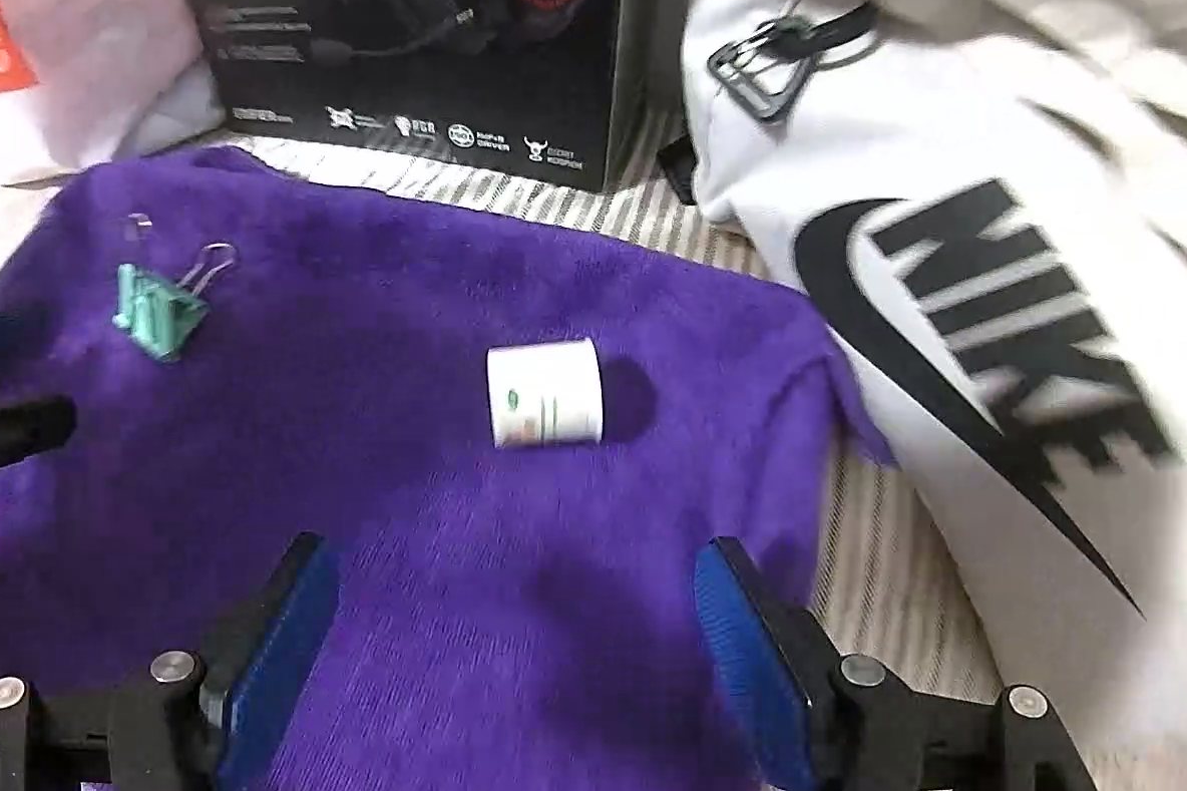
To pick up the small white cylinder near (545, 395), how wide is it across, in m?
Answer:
about 0.032m
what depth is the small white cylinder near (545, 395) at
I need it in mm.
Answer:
about 174mm
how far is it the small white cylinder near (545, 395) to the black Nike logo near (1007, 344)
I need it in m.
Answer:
about 0.126m
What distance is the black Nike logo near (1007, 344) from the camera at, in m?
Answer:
about 0.115m
